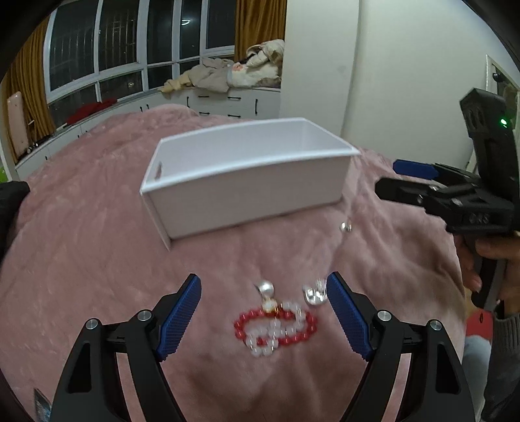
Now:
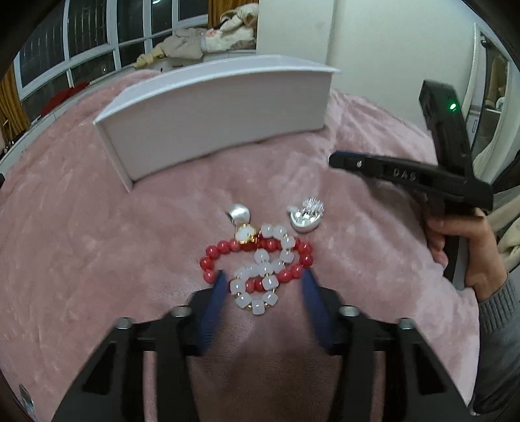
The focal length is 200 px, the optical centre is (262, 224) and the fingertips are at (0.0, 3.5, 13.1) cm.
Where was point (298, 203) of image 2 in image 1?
[312, 281]
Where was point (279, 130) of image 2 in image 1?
[301, 205]
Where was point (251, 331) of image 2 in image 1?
[269, 374]
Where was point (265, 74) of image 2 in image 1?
[291, 163]
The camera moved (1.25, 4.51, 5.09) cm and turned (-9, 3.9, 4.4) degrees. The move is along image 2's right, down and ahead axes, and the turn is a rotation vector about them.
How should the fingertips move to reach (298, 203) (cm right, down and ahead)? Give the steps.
Same point in image 1: (312, 281)
Lens distortion: too large to triangulate
Depth by eye ≈ 17.5 cm
Right of the camera = (x - centre x) × depth / focal length = (298 - 262) × 17.5 / 200 = 3.1 cm
Down from the camera = (y - centre y) × depth / focal length = (203 - 224) × 17.5 / 200 = -1.8 cm
Offset = (right, down, depth) - fingertips = (3.1, -1.8, 17.5) - (0.0, 3.5, 13.1) = (3.1, -5.3, 4.4) cm
Would the fingertips close on that exact spot? no
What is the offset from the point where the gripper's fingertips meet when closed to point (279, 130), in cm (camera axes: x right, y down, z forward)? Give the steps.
Same point in image 1: (301, 205)
Lens distortion: too large to triangulate
Depth by eye ≈ 24.2 cm
Right of the camera ≈ 2.2 cm
Down from the camera ≈ -12.3 cm
Offset = (right, down, depth) - fingertips = (2.2, -12.3, 24.2) - (0.0, 3.5, 13.1) = (2.2, -15.8, 11.1) cm
Would the fingertips close on that exact spot? no
